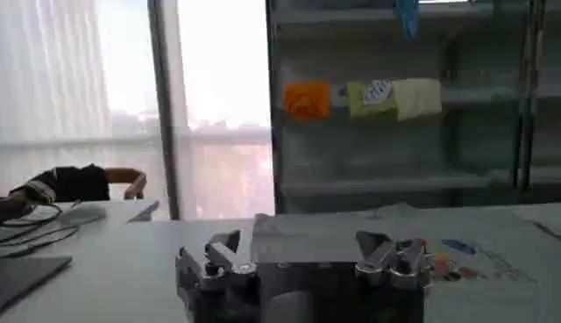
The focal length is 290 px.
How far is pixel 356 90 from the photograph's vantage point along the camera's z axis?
1.181m

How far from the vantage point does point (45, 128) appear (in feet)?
6.181

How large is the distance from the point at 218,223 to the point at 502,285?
529mm

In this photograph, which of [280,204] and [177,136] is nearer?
[280,204]

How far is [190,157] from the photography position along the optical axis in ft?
6.071

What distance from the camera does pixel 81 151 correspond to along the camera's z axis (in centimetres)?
189.9

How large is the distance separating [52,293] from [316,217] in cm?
49.6

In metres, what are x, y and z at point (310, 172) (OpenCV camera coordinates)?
(0.147, 0.036, 1.453)

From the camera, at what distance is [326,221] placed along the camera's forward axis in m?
0.652

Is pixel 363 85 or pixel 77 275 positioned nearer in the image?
pixel 77 275

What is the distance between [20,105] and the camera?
186.8 cm

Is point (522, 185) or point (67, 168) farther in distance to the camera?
point (67, 168)

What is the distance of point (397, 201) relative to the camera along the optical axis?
5.232ft

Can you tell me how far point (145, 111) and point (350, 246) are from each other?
1.719 m

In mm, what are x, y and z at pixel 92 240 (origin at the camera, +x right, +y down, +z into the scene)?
(-400, 158, 608)

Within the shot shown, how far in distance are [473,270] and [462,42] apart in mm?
1356

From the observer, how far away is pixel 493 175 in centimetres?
123.8
